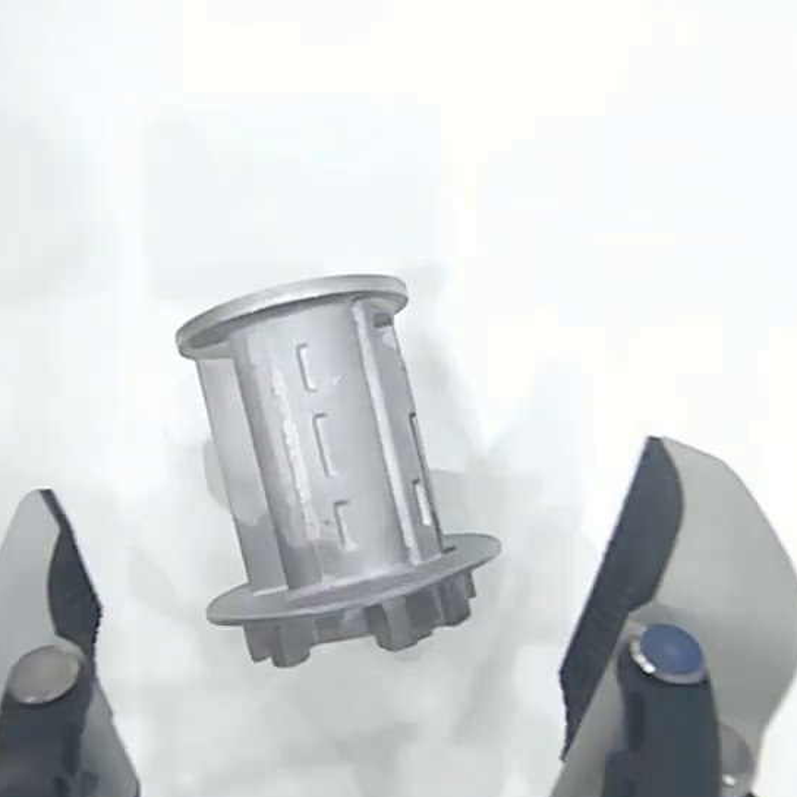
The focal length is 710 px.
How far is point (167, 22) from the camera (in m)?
0.152
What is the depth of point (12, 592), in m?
0.100
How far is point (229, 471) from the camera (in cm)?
12.7
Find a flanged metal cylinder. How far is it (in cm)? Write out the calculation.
Pixel: (345, 548)
Edge pixels: (307, 282), (361, 635)
Apparent size = √((361 − 307)² + (635 − 282)²) = 357 px
Physical size ≈ 6.1 cm
Depth = focal length × physical size / apparent size = 710 × 6.1 / 357 = 12.1 cm
